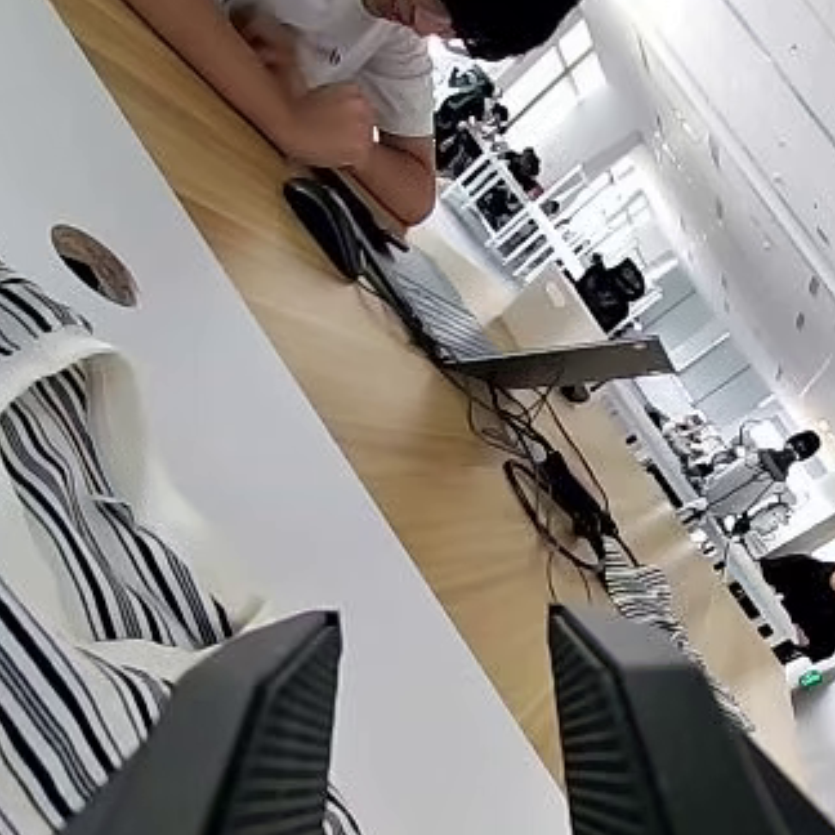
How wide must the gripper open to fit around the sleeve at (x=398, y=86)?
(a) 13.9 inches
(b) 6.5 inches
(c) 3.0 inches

c

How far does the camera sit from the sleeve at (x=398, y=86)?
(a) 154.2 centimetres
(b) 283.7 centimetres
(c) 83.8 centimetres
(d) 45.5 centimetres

c

